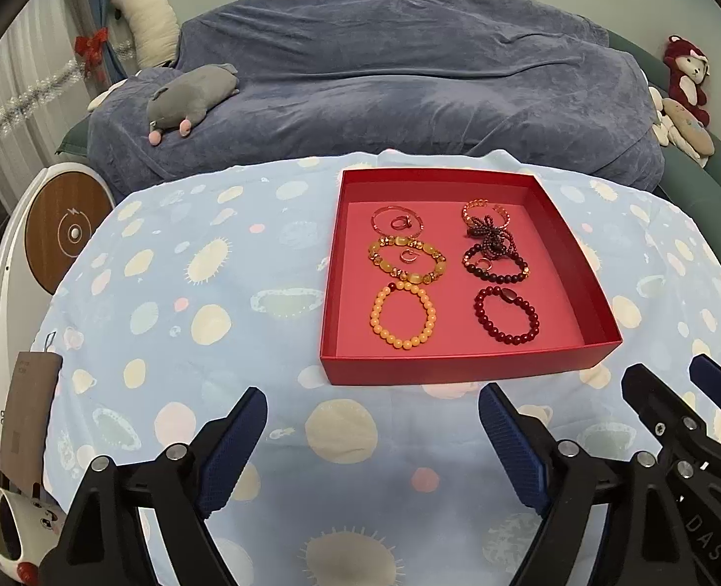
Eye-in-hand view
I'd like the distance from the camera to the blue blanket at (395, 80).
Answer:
~87.7 centimetres.
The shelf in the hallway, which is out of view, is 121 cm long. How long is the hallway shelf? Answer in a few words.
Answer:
121 cm
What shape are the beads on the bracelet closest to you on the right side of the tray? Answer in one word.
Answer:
Round
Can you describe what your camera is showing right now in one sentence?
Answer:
A shallow red box of bracelets and rings sits on a table with a light blue patterned cloth, with a covered sofa and plush toys behind it and black gripper parts in the foreground.
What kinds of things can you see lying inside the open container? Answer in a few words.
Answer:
Beaded bracelets, a bangle and rings
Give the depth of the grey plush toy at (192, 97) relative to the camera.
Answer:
~76.3 centimetres.
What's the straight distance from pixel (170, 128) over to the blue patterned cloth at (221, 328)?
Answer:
~97.7 centimetres.
